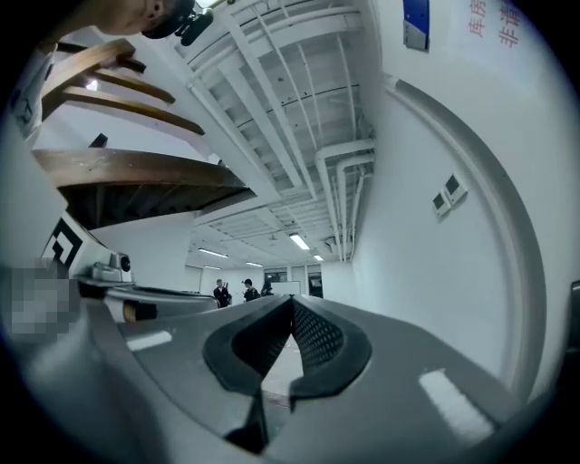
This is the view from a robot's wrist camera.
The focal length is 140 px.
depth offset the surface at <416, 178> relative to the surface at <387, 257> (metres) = -0.63
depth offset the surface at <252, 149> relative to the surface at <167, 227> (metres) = -0.29
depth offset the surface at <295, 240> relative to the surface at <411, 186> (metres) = 2.31
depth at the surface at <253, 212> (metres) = 2.00
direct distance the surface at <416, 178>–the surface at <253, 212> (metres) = 1.92
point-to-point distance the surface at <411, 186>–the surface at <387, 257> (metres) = 0.82
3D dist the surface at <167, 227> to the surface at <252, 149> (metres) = 1.62
